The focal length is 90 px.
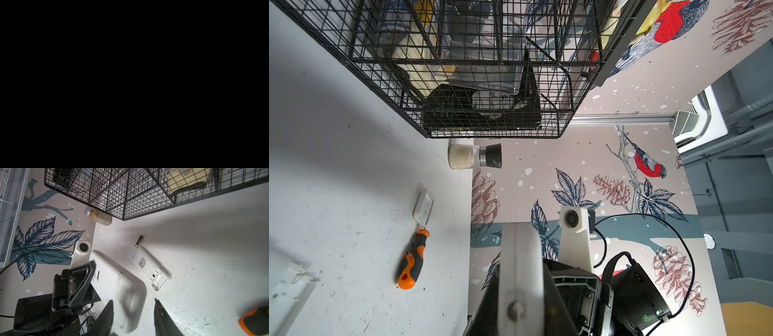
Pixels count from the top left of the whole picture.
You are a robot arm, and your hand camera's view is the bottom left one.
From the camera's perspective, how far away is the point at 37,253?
0.49m

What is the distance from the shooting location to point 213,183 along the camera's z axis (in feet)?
0.64

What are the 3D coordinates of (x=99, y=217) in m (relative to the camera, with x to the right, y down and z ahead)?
(-0.157, -0.143, 0.427)

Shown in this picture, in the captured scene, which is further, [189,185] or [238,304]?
[189,185]

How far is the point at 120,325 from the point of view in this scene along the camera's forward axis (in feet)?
0.32

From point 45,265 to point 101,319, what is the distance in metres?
0.64

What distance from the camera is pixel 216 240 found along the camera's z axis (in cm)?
18.2

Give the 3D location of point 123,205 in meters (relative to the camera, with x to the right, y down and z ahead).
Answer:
(-0.045, -0.187, 0.413)

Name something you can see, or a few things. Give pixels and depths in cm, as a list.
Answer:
- remote control (148, 264): 26.4 cm
- battery (138, 241): 31.4 cm

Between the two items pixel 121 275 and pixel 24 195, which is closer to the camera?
pixel 121 275

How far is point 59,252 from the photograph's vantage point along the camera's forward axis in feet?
1.80

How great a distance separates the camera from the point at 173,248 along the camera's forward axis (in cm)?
23.9

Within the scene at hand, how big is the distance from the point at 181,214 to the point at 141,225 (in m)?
0.13

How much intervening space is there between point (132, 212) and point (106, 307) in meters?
0.34

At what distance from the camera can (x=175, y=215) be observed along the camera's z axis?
0.25 metres

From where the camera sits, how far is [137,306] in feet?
0.30

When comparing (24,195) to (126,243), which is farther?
(24,195)

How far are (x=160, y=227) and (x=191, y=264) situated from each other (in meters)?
0.12
